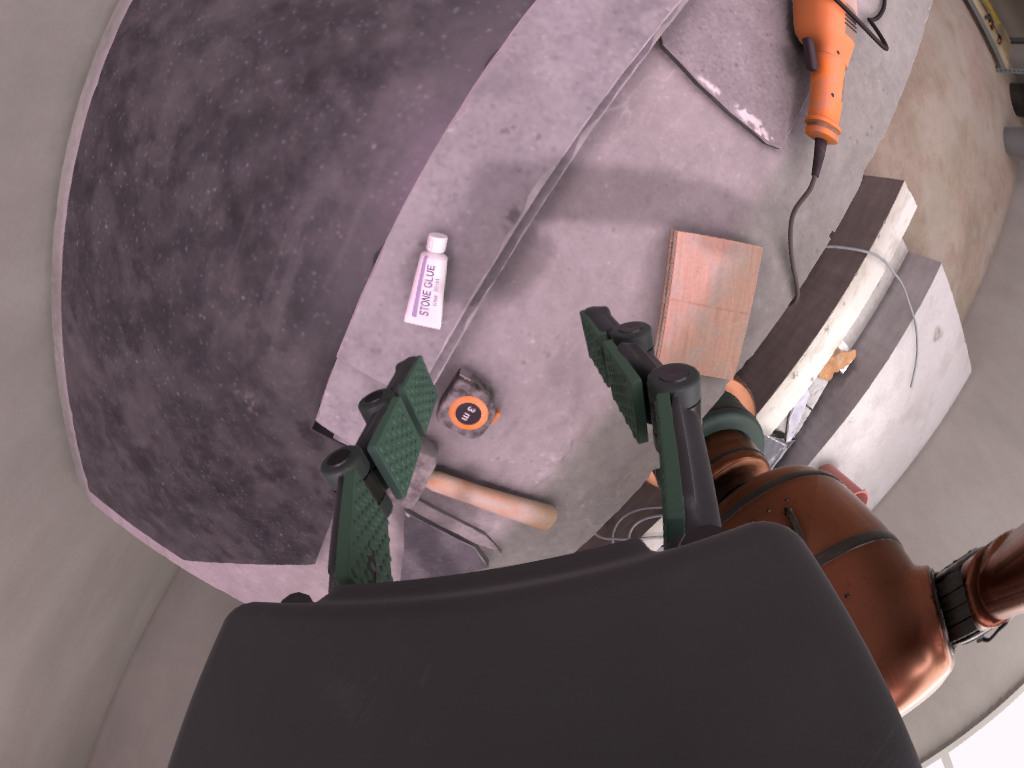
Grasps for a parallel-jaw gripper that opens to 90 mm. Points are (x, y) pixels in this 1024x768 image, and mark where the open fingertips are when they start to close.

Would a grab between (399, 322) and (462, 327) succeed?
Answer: No

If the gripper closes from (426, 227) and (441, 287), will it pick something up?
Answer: No

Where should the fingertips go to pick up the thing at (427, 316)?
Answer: [[404, 275], [457, 280]]

